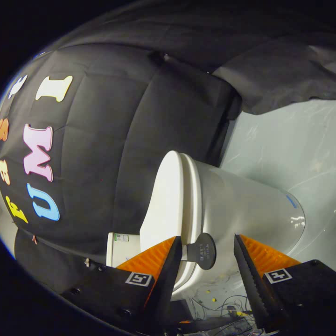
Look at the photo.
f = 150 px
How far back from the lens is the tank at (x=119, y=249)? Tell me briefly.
From the viewpoint of this photo, the tank at (x=119, y=249) is 18.6 inches away.
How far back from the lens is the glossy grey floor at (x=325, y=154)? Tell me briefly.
From the viewpoint of this photo, the glossy grey floor at (x=325, y=154) is 9.0 inches away.
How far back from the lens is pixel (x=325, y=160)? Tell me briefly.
From the viewpoint of this photo, pixel (x=325, y=160) is 8.9 inches away.
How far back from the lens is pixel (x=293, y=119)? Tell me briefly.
From the viewpoint of this photo, pixel (x=293, y=119) is 13.9 inches away.
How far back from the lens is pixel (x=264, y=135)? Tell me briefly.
From the viewpoint of this photo, pixel (x=264, y=135) is 19.1 inches away.
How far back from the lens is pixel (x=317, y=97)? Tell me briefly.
From the viewpoint of this photo, pixel (x=317, y=97) is 9.5 inches away.
